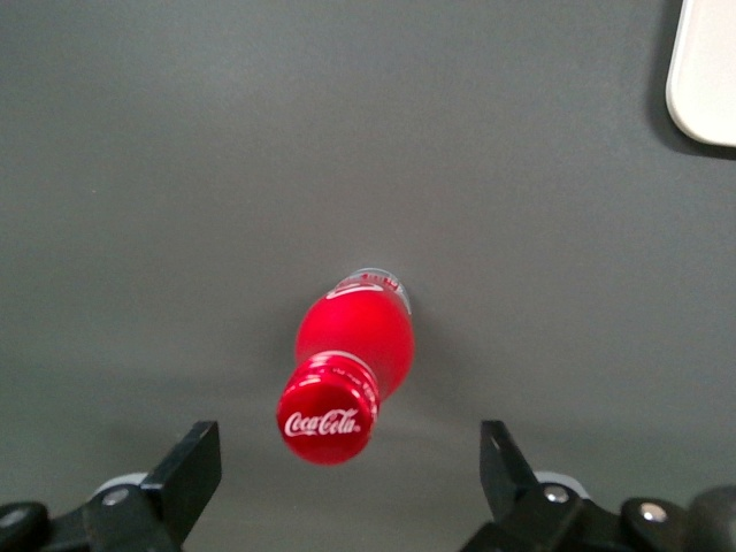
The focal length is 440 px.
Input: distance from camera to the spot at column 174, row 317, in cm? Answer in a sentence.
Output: Along the camera's viewing axis, the spot at column 174, row 317 is 30.6 centimetres out.
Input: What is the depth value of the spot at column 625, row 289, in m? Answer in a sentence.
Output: The estimated depth of the spot at column 625, row 289 from the camera is 0.296 metres.
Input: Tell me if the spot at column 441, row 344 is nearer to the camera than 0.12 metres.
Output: no
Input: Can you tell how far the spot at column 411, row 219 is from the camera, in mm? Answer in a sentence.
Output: From the viewpoint of this photo, the spot at column 411, row 219 is 295 millimetres away.
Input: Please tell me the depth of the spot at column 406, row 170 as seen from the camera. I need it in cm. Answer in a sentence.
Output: Seen from the camera, the spot at column 406, row 170 lies at a depth of 29.2 centimetres.
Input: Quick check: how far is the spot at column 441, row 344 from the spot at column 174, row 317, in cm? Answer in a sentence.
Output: The segment joining the spot at column 441, row 344 and the spot at column 174, row 317 has a length of 18.5 centimetres.
